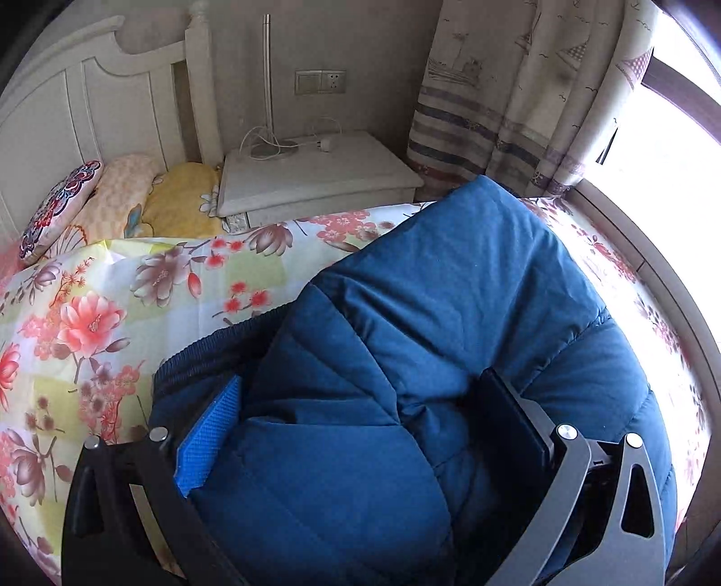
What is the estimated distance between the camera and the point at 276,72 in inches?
24.96

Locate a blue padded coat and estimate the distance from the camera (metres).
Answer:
[451, 316], 0.127 metres

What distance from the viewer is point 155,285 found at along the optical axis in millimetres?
223

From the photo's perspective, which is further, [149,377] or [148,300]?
[148,300]

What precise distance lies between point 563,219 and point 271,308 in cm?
49.6

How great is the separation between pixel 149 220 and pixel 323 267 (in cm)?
62.1

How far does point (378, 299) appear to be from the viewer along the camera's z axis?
12.7 cm

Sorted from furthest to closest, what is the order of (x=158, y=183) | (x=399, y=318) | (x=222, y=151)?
(x=222, y=151) > (x=158, y=183) > (x=399, y=318)

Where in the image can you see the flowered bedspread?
(90,325)

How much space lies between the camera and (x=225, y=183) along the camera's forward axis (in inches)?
24.81

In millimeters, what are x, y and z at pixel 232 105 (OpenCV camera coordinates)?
(-421, -624, 667)

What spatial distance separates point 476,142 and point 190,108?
88.3 cm

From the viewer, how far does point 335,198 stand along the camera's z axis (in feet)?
2.17

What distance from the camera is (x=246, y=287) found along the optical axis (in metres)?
0.24

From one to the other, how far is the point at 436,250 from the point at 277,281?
0.509 ft

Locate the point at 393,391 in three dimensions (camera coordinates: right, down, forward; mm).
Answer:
(12, 37, 107)

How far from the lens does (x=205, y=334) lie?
202mm

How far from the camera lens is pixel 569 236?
14.28 inches

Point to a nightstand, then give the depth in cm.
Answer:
(316, 176), 66.5 cm

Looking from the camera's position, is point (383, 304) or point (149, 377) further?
point (149, 377)
